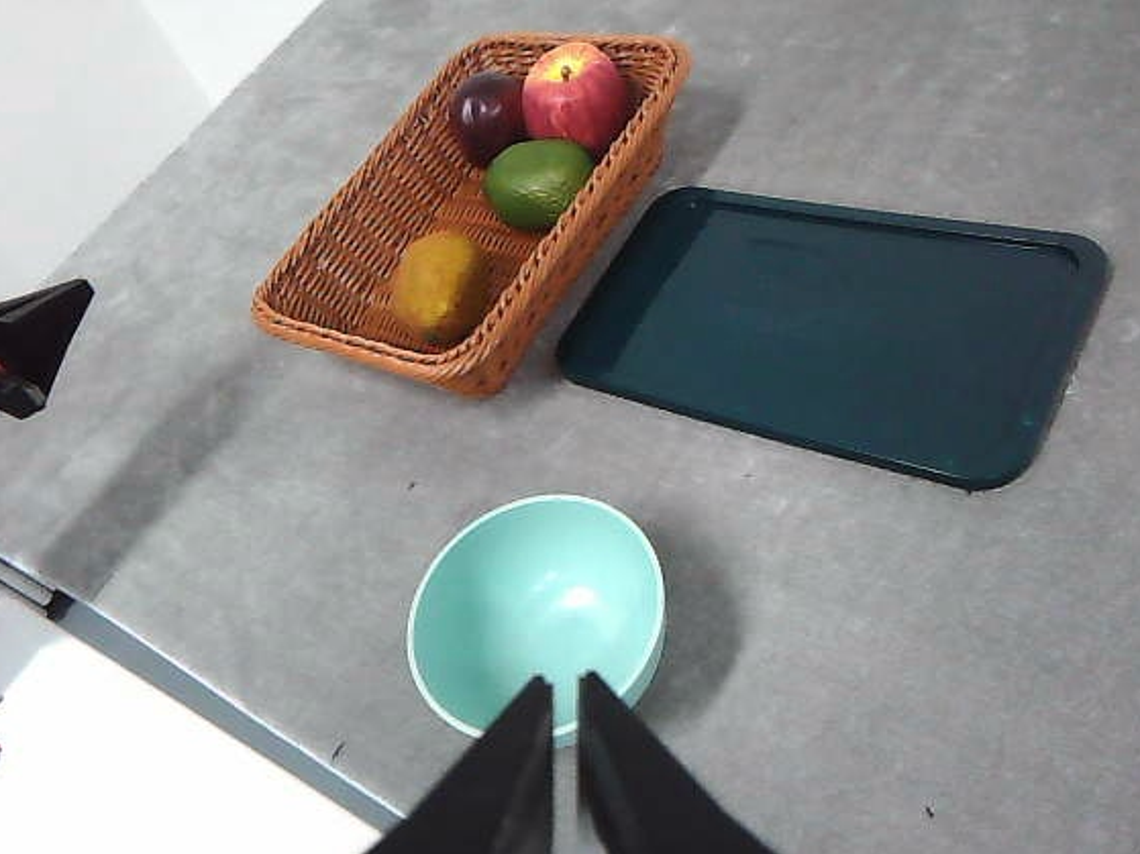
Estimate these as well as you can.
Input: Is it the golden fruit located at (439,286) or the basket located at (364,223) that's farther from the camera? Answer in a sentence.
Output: Given the golden fruit located at (439,286) and the basket located at (364,223), the farther one from the lens is the basket.
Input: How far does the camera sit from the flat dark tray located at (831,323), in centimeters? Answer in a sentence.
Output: The z-distance from the camera to the flat dark tray located at (831,323) is 50.3cm.
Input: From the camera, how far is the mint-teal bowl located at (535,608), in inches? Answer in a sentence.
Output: The z-distance from the camera to the mint-teal bowl located at (535,608) is 18.1in.
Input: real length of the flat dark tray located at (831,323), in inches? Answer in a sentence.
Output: Measured along its longest side, the flat dark tray located at (831,323) is about 10.6in.
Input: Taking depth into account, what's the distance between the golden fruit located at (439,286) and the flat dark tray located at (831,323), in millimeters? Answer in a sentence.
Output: Between the golden fruit located at (439,286) and the flat dark tray located at (831,323), the distance is 226mm.
